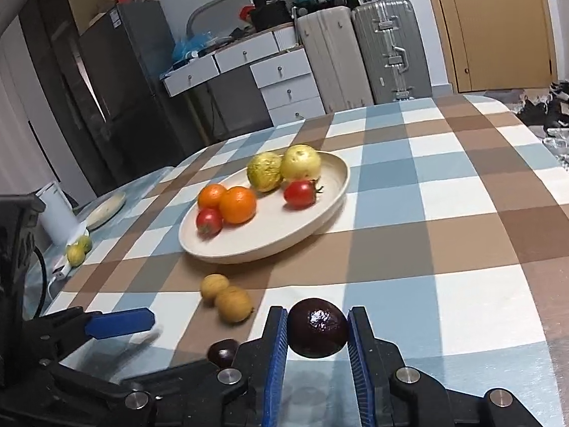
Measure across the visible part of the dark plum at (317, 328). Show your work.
Actual span ≈ 2.4 cm
Opposite edges: (317, 298), (317, 358)
Span in pixels = 358 - 298 = 60 px
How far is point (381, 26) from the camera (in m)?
1.325
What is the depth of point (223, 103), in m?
2.107
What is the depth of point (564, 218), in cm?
20.0
